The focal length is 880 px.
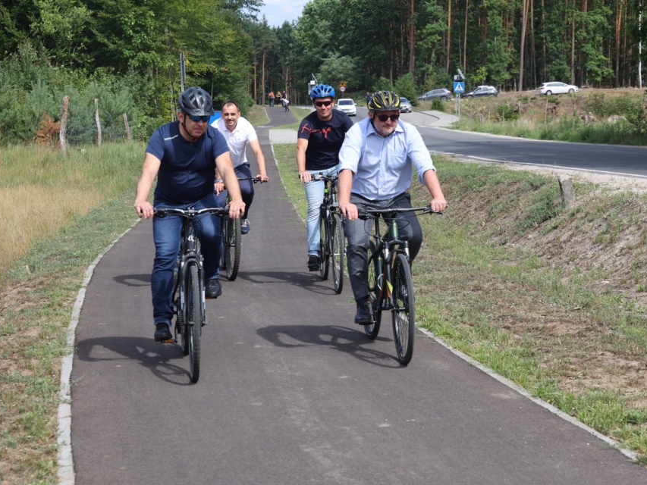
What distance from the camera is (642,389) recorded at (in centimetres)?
600

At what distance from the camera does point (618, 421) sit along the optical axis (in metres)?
5.33

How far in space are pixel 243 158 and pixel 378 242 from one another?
13.4ft

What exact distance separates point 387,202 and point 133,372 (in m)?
2.40

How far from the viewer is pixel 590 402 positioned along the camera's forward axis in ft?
18.6

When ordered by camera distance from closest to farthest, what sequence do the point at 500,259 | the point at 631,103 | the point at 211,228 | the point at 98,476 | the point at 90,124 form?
the point at 98,476 < the point at 211,228 < the point at 500,259 < the point at 90,124 < the point at 631,103

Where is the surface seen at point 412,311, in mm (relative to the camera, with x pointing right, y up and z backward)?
(650, -503, -6449)

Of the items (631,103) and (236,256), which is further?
(631,103)

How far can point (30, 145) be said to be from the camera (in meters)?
28.4

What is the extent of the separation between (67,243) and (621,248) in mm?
8222

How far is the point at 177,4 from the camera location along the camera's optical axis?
5343 cm

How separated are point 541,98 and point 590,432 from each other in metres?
71.7

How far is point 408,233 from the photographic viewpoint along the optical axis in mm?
6937

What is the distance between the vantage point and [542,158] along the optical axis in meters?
24.0

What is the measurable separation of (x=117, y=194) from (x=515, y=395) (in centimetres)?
1717

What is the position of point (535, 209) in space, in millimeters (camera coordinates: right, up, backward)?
(3227, 501, -13351)

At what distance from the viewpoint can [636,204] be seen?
11.5 meters

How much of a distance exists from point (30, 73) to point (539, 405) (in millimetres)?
39559

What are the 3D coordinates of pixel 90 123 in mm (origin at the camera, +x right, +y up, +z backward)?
(-8151, 4183, -30964)

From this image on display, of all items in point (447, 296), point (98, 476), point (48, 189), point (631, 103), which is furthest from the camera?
point (631, 103)

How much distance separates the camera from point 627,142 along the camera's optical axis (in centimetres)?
3135

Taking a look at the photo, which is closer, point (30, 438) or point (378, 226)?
point (30, 438)

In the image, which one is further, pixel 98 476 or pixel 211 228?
pixel 211 228
